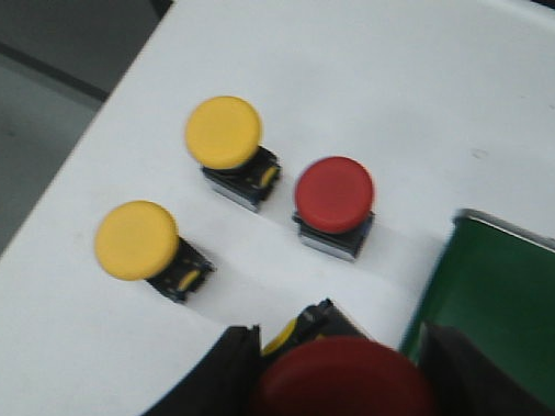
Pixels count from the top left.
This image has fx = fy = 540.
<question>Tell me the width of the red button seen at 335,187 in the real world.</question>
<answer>Around 3.7 cm.</answer>
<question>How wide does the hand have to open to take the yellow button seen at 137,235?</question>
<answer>Around 3.7 cm.</answer>
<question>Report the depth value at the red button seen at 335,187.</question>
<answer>Around 25.3 cm.</answer>
